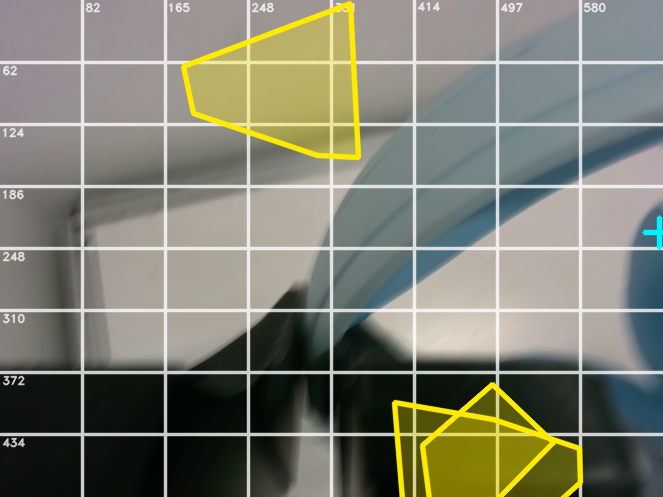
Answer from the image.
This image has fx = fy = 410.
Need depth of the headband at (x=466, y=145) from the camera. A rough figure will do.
around 7 cm

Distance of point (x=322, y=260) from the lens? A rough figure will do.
around 10 cm

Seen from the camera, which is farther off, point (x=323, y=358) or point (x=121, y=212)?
point (x=121, y=212)

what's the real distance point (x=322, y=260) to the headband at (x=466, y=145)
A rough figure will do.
around 4 cm

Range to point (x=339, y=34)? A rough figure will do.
around 50 cm

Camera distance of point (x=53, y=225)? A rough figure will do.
around 67 cm

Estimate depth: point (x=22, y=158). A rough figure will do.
around 53 cm

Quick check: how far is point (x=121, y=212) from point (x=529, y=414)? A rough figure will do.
around 68 cm

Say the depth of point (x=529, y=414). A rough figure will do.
around 3 cm

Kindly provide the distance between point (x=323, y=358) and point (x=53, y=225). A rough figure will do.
around 73 cm

